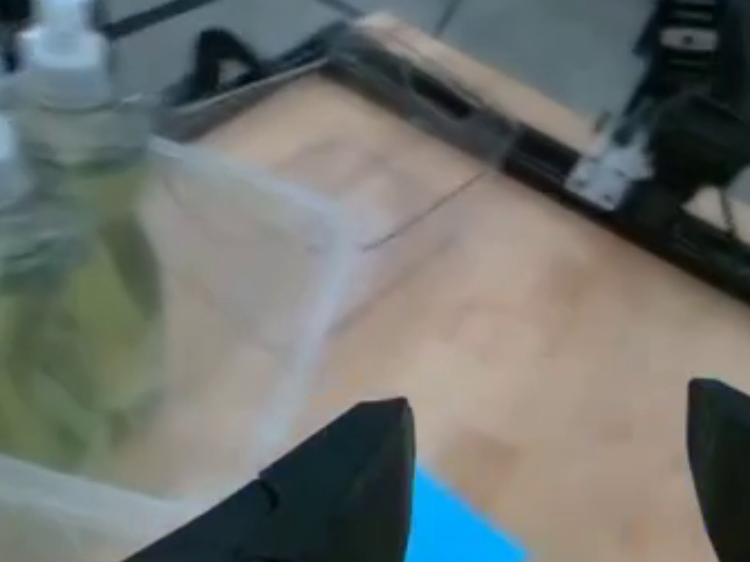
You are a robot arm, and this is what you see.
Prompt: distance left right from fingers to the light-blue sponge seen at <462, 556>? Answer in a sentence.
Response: The off-center distance of the light-blue sponge seen at <462, 556> from the gripper centerline is 1.9 centimetres to the left.

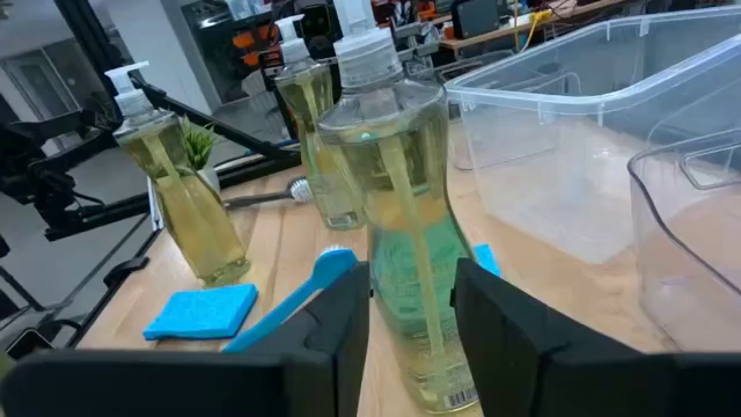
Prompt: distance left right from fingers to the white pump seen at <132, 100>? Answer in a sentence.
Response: The off-center distance of the white pump seen at <132, 100> from the gripper centerline is 23.7 centimetres to the left.

